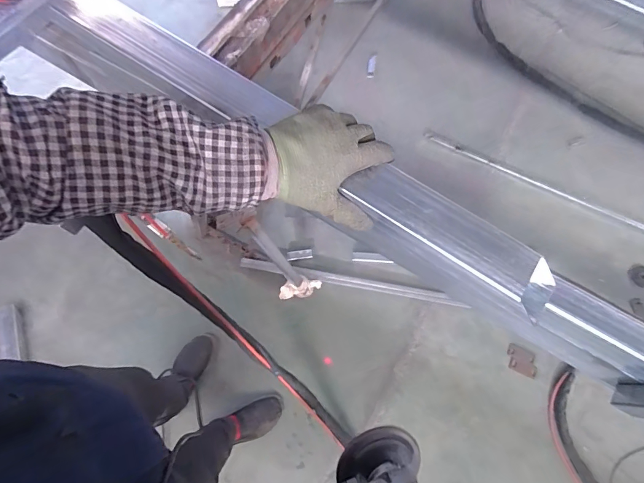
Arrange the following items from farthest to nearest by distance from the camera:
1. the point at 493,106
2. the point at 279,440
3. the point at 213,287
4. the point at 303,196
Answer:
the point at 493,106 → the point at 213,287 → the point at 279,440 → the point at 303,196

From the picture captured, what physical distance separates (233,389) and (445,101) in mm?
1355

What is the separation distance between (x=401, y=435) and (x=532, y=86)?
5.400 ft

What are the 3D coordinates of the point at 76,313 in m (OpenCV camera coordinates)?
(-0.819, 0.241, 1.304)

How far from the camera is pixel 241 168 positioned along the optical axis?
0.35 meters

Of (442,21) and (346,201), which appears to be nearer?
(346,201)

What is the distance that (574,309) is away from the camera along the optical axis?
41.4 cm

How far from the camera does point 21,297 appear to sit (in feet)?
4.27

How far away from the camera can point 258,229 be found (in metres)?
0.99

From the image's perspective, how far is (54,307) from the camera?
4.274 ft

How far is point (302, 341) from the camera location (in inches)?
50.38

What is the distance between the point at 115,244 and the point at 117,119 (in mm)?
393

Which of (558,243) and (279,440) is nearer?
(279,440)

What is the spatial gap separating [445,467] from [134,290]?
3.818 feet

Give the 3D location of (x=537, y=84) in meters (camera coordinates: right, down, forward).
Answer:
(0.910, -0.662, 1.565)

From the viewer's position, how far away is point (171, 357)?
128.4 cm

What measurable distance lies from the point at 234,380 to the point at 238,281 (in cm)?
33.1

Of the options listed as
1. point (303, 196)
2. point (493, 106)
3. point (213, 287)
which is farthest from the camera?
point (493, 106)

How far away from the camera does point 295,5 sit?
771mm

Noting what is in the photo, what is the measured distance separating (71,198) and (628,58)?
2.15 metres

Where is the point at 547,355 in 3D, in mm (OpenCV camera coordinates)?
(750, 379, 1233)

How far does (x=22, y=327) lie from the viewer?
126.1 cm
